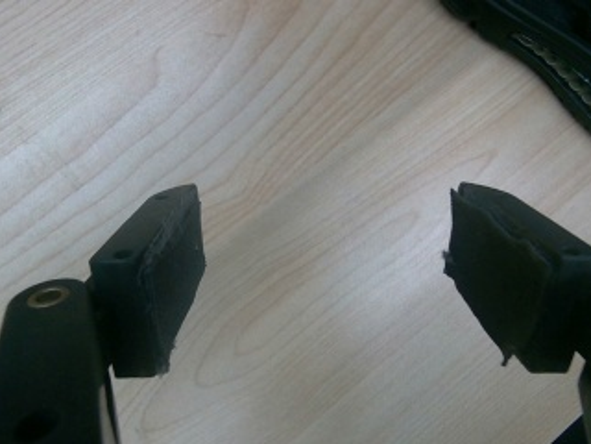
Which one's nearer, pixel x=438, y=228 or pixel x=10, y=346?
1. pixel x=438, y=228 2. pixel x=10, y=346

2

Estimate how far pixel x=516, y=145 lies from pixel x=346, y=213 in the physical scene.
1. 9.1 centimetres 2. 15.8 centimetres

1

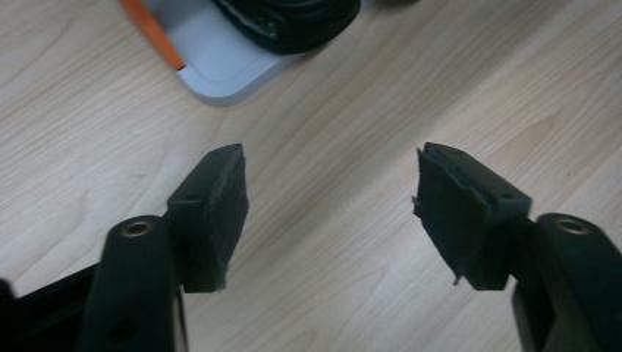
Which one's nearer, pixel x=521, y=307 or pixel x=233, y=99?
1. pixel x=521, y=307 2. pixel x=233, y=99

1

Estimate how far pixel x=233, y=99 lies from pixel x=276, y=335 in the physical scene.
1. 12.7 centimetres 2. 6.3 centimetres 3. 25.8 centimetres

1

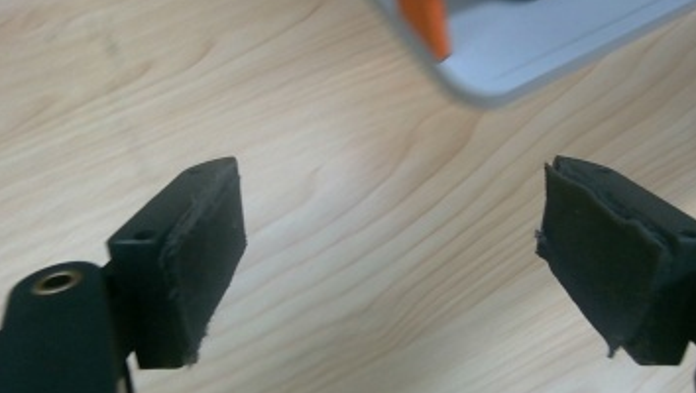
Which one's nearer, pixel x=89, y=303 or pixel x=293, y=240?
1. pixel x=293, y=240 2. pixel x=89, y=303

2

Estimate how far pixel x=293, y=240 lies from pixel x=347, y=26 in the physical scene.
1. 6.0 centimetres 2. 2.8 centimetres 3. 12.7 centimetres 4. 1.3 centimetres

3

